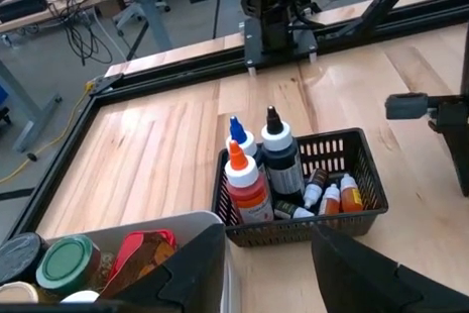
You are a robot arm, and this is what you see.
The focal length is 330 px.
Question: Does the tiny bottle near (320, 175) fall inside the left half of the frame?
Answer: No.

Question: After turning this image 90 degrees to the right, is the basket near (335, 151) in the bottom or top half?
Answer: Bottom.

